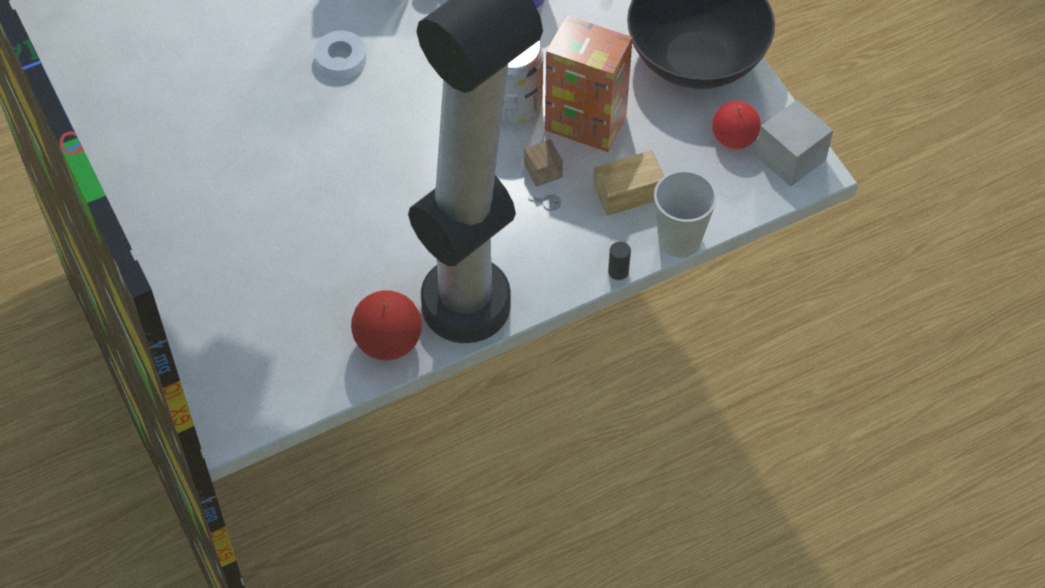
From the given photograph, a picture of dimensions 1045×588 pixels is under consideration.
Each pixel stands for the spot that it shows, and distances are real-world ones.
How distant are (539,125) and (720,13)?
11.71 inches

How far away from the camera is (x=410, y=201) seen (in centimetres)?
236.7

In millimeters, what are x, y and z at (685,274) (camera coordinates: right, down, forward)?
(289, -34, 3331)

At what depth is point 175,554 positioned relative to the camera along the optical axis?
304.6 centimetres

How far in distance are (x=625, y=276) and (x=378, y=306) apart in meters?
0.31

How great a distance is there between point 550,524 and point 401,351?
0.94 meters

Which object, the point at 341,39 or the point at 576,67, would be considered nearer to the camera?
the point at 576,67

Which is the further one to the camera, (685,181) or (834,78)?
(834,78)

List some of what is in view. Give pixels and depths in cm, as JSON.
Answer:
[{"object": "key", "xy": [548, 201], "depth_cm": 236.4}]

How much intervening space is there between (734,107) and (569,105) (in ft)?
0.69

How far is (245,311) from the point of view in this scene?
228.1cm

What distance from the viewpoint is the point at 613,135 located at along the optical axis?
240.4 cm

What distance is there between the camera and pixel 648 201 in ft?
7.74

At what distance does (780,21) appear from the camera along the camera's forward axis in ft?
11.94

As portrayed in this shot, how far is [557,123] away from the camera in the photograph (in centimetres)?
240.2

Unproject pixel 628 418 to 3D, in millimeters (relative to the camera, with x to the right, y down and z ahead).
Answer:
(180, 210, 3179)

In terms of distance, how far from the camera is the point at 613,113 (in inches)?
92.80

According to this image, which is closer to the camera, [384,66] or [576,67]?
[576,67]
